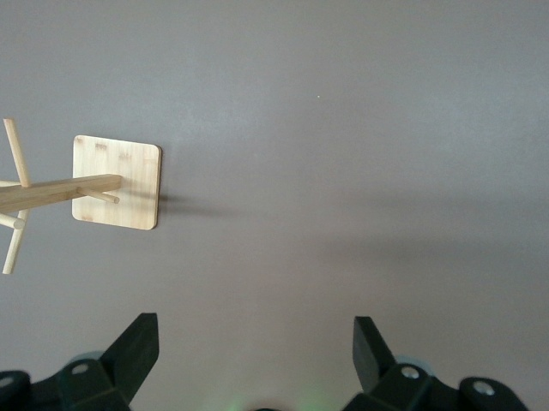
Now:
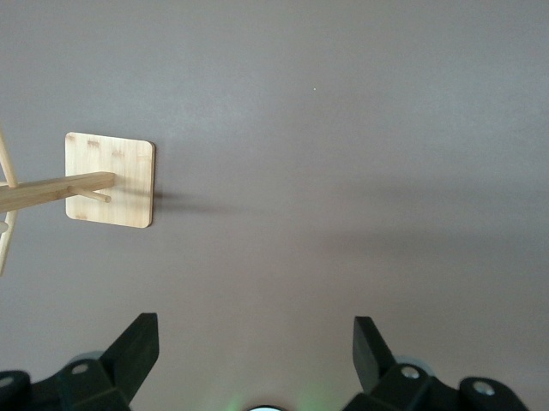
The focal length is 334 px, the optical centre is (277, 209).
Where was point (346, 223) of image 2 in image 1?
[348, 228]
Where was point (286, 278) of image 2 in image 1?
[288, 281]
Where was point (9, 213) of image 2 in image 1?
[20, 212]
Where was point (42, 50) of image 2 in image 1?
[54, 55]
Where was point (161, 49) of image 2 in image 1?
[170, 55]
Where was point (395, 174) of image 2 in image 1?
[396, 180]
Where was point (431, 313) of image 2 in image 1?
[430, 318]
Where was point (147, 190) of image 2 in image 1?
[152, 193]
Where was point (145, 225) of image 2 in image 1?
[150, 227]
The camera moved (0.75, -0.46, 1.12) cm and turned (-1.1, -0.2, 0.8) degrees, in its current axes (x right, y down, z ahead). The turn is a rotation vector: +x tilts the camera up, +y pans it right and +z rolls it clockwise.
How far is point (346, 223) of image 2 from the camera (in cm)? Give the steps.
In image 1: (348, 228)
Lens distortion: small
Corrected for the turn = (348, 228) rotated by (1.1, 0.2, -0.8) degrees = (349, 221)
Shift in x = 349 - 346 = 3 px, too small to triangulate
Depth by eye ~ 60.3 cm
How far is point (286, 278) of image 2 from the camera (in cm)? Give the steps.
In image 1: (288, 281)
Lens distortion: small
Corrected for the turn = (288, 281) rotated by (1.1, 0.2, -0.8) degrees = (290, 274)
Shift in x = 290 - 286 = 4 px, too small to triangulate
Depth by eye ~ 62.8 cm
